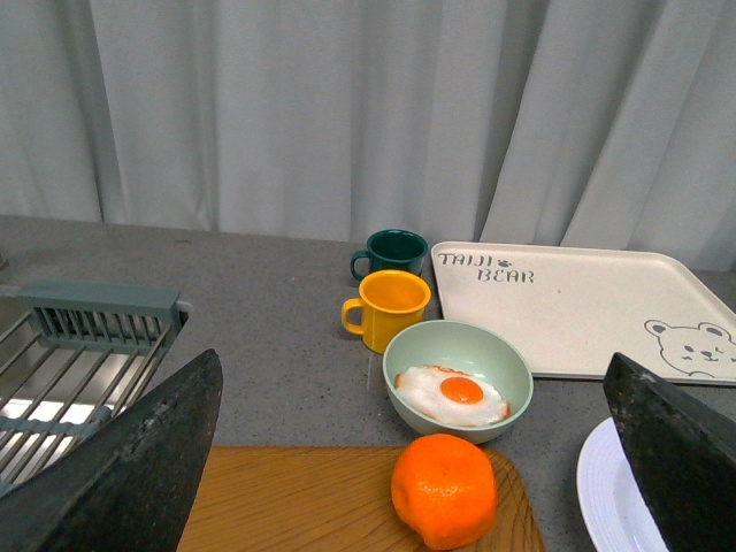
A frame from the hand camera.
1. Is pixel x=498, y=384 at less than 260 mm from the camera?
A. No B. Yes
A. No
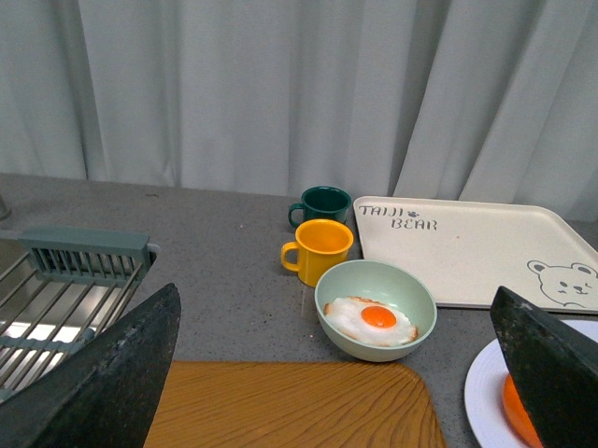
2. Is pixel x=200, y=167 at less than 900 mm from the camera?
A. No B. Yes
B. Yes
